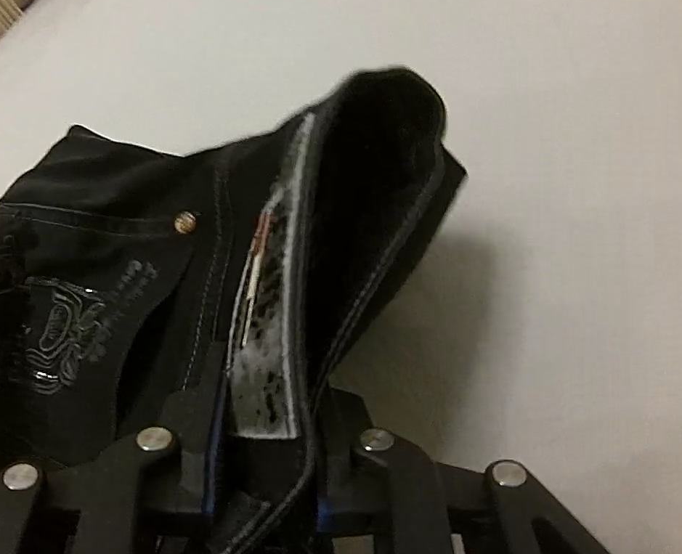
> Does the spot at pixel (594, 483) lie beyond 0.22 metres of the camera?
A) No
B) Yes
A) No
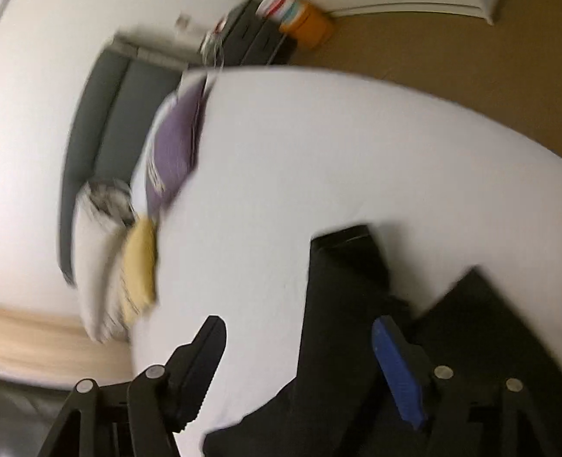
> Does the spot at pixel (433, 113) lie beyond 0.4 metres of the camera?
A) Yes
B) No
B) No
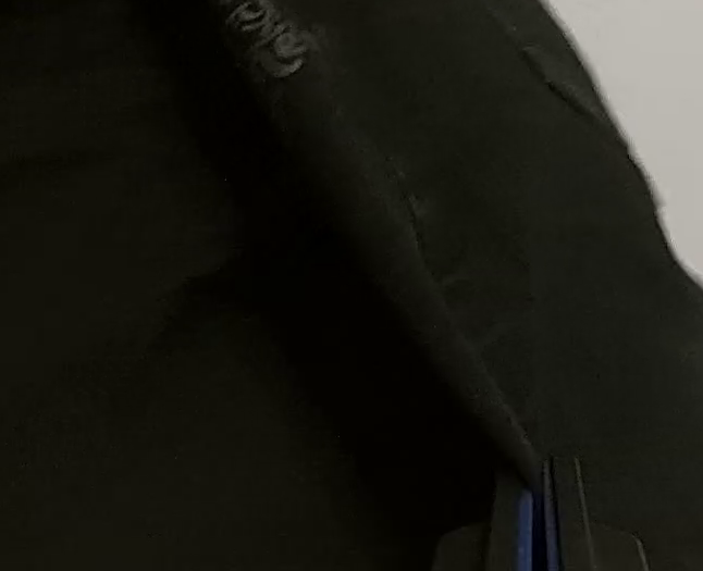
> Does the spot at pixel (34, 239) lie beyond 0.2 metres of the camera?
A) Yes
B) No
B) No
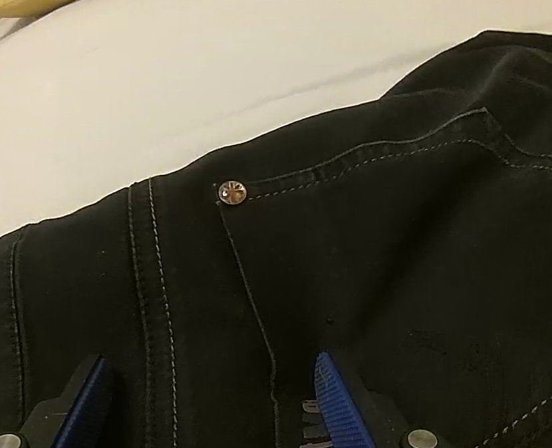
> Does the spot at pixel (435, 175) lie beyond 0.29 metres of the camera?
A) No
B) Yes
A) No
